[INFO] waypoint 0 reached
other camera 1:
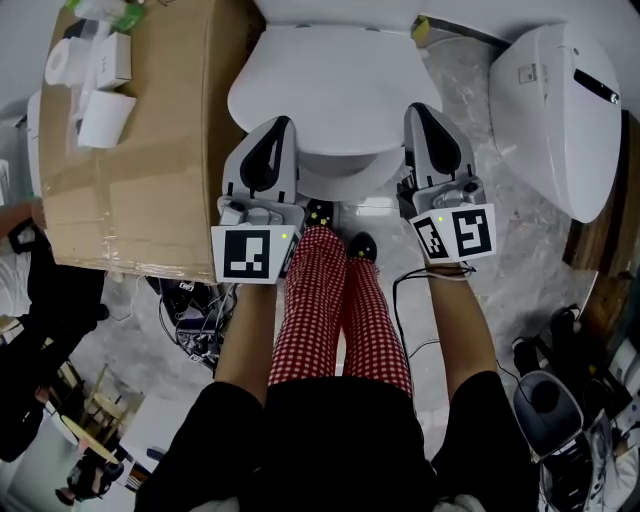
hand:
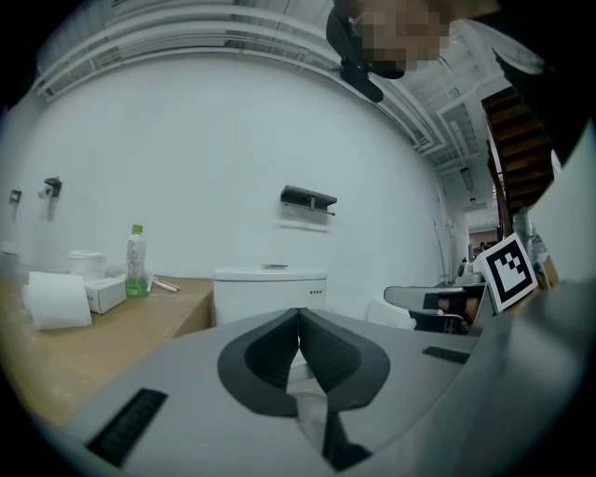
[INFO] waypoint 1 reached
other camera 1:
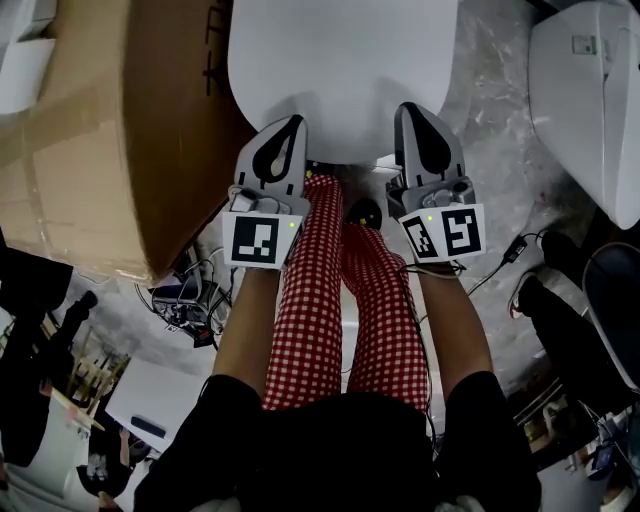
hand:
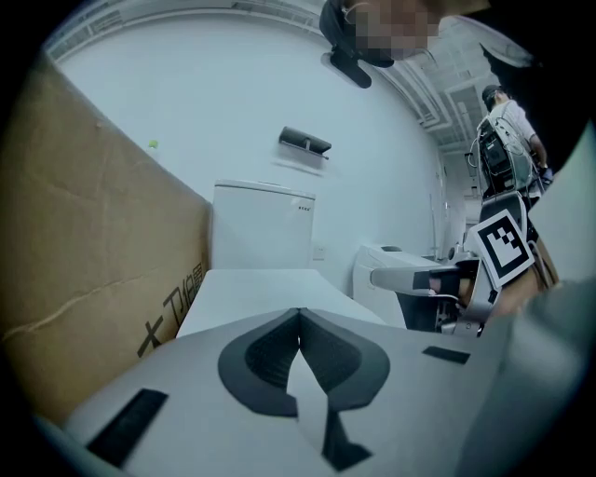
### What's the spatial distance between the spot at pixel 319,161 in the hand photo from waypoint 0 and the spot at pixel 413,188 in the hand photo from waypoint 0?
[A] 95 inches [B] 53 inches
[B]

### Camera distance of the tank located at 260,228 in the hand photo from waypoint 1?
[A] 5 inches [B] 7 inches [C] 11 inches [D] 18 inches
[D]

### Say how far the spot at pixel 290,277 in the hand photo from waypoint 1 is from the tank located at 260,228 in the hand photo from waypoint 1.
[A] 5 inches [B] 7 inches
[B]

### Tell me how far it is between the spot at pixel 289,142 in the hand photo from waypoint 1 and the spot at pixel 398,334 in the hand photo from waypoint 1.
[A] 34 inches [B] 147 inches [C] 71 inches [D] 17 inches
[A]

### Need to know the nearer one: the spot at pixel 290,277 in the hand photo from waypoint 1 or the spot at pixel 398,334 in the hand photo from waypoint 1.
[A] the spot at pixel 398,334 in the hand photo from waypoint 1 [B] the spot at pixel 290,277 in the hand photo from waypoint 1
[A]

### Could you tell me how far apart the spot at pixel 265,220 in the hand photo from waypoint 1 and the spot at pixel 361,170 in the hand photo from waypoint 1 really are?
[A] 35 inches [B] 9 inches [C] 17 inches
[A]

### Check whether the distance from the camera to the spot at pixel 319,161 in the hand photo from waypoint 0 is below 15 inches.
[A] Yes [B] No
[B]

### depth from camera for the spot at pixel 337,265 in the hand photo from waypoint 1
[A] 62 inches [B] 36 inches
[B]

